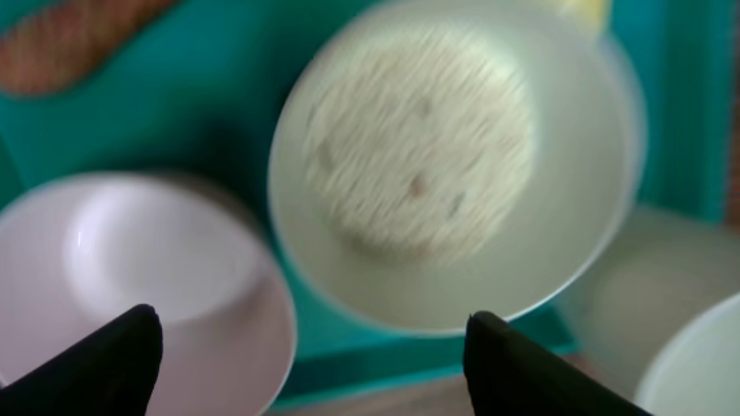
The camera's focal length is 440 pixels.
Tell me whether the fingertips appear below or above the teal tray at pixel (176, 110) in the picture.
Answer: below
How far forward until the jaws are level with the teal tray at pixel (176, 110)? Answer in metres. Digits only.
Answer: 0.104
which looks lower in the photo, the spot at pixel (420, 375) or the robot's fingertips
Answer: the spot at pixel (420, 375)
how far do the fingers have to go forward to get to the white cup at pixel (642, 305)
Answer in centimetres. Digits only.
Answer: 3.0
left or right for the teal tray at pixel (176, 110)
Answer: left
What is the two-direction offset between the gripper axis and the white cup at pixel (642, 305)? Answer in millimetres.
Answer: right: 100 and down: 21
